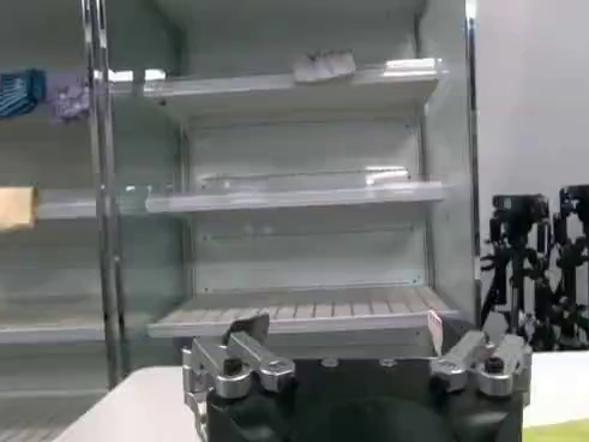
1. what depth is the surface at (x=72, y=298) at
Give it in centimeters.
156.2 centimeters.
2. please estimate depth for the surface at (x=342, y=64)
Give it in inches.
44.1 inches.
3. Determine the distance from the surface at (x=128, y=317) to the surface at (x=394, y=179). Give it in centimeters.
101.8 centimeters.
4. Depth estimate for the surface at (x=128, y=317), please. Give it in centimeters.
112.0 centimeters.
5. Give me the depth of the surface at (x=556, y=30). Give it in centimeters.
159.9 centimeters.
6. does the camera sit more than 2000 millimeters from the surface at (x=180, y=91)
No.
